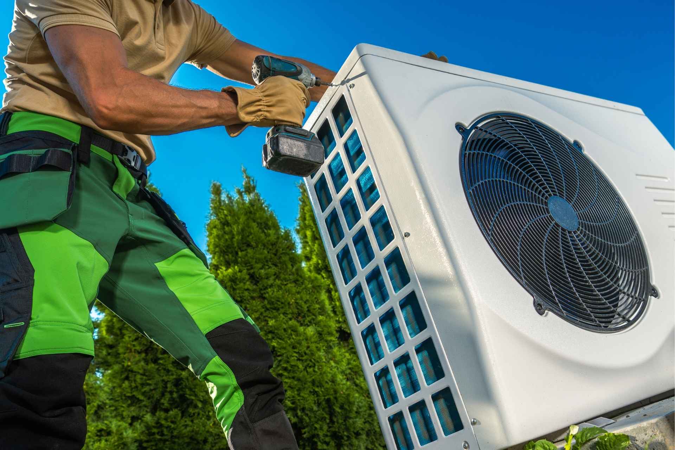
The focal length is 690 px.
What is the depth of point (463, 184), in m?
1.410
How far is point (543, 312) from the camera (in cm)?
134.9
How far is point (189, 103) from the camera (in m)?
1.121
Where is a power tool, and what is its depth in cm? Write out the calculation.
Location: (289, 137)
Opposite edges: (278, 58), (298, 174)
Apparent size = √((298 - 278)² + (174 - 58)²) = 118 px
True size ≈ 20.5 cm
Depth = focal length · true size / apparent size = 690 · 20.5 / 118 = 119.9 cm
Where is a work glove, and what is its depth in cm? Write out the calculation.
Location: (270, 104)
Opposite edges: (225, 126), (308, 94)
Apparent size = √((308 - 225)² + (126 - 94)²) = 89 px
True size ≈ 15.6 cm
Depth = focal length · true size / apparent size = 690 · 15.6 / 89 = 120.9 cm
